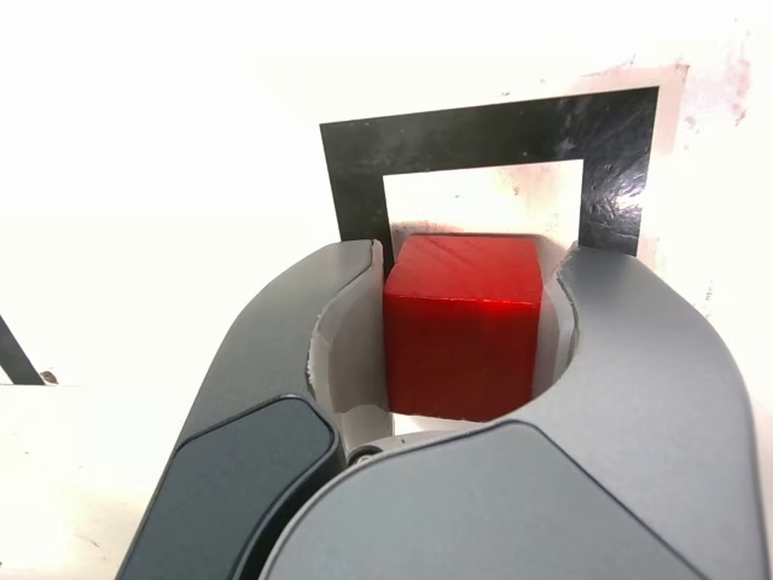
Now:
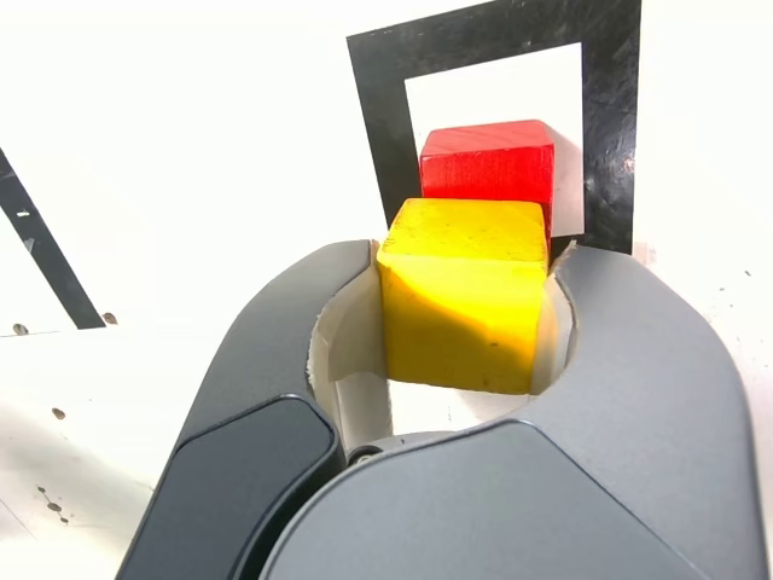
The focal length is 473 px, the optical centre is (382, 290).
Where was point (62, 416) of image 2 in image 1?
out of view
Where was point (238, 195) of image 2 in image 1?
[194, 270]
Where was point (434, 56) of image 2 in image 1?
[417, 154]
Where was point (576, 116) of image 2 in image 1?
[571, 234]
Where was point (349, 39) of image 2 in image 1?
[323, 126]
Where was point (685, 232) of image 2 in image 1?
hidden
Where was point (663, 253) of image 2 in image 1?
hidden
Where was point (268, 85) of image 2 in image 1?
[230, 163]
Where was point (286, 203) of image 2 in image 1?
[247, 284]
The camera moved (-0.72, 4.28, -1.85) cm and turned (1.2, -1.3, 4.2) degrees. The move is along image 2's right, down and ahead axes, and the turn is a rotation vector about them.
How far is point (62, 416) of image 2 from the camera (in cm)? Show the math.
Match in image 1: out of view, so can't triangulate
Depth ≈ 30.7 cm
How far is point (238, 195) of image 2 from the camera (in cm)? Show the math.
Match in image 1: (194, 270)
Lens distortion: small
With the camera's turn undone = (194, 270) rotated by (-1.2, 1.3, -4.2) degrees = (206, 293)
Parallax in y = 293 - 195 = 98 px
Pixels from centre = 293 - 290 = 3 px
Depth = (focal length × move down - pixels from centre × move ahead) / parallax = (473 × 4.28 - 3 × (-1.85)) / 98 = (2024.44 - (-5.55)) / 98 = 2029.99 / 98 = 20.7 cm
